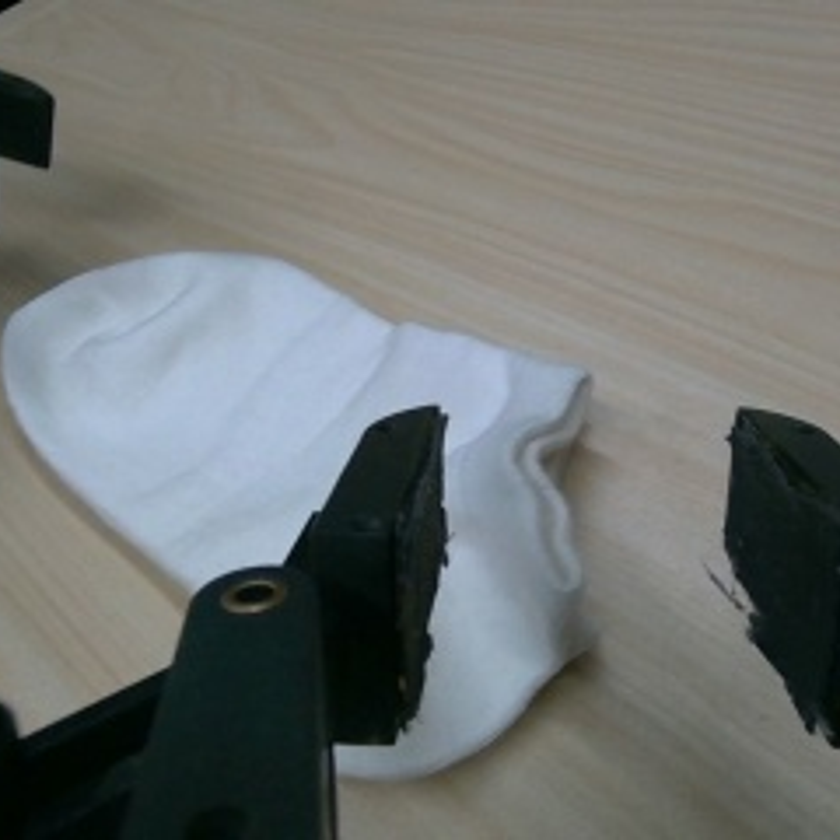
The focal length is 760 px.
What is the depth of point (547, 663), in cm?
13.7
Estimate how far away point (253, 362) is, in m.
0.198
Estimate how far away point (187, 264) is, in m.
0.218
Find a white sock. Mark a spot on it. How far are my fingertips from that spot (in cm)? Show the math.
Where the fingertips would meet: pixel (580, 463), depth ≈ 11.2 cm
White sock: pixel (204, 376), depth ≈ 19.9 cm
Ahead = object depth − fingertip depth = 19.9 − 11.2 = 8.7 cm
Right of the fingertips ≈ -9.1 cm
Down from the fingertips ≈ -1.8 cm
Straight-line distance = √(ahead² + right² + down²) = √(8.7² + (-9.1)² + (-1.8)²) = 12.7 cm
